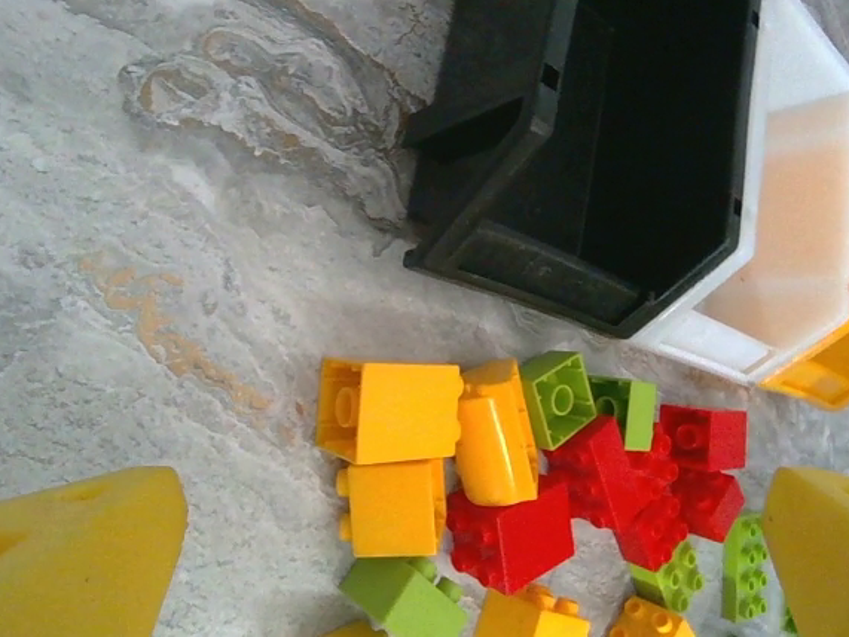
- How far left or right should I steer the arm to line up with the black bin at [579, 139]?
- Right 5.3 centimetres.
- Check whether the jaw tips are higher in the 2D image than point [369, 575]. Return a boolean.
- True.
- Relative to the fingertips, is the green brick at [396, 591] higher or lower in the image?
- Lower.
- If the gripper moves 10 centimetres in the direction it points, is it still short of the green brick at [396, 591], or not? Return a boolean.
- False
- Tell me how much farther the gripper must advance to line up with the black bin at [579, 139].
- 22.8 centimetres.
